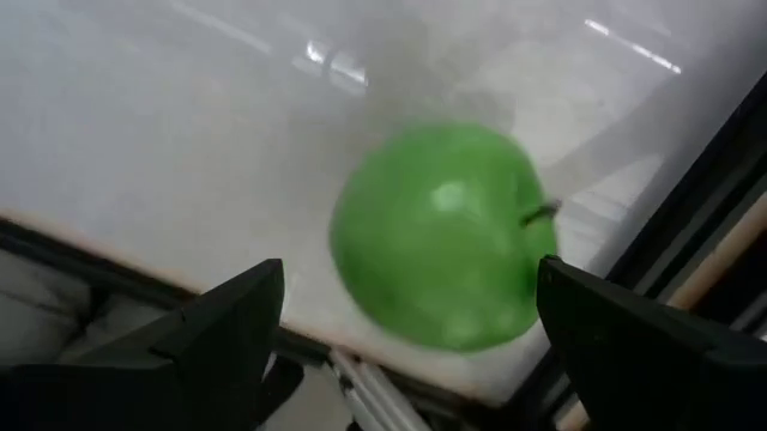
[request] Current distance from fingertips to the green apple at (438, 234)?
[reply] 0.5 inches
